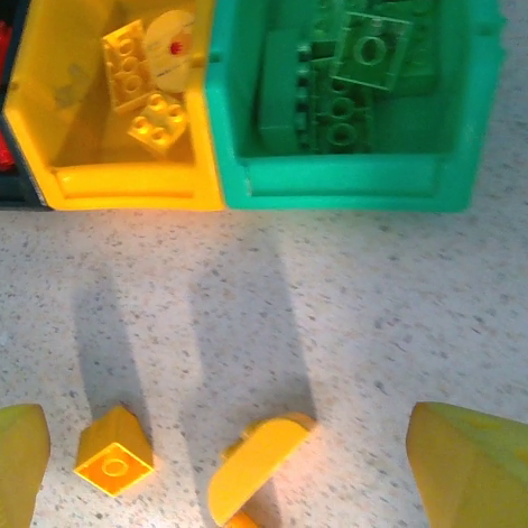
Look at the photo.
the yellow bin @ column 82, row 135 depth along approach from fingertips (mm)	235
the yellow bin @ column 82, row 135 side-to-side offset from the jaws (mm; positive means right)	-96
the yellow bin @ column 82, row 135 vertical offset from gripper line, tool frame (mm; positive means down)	-19
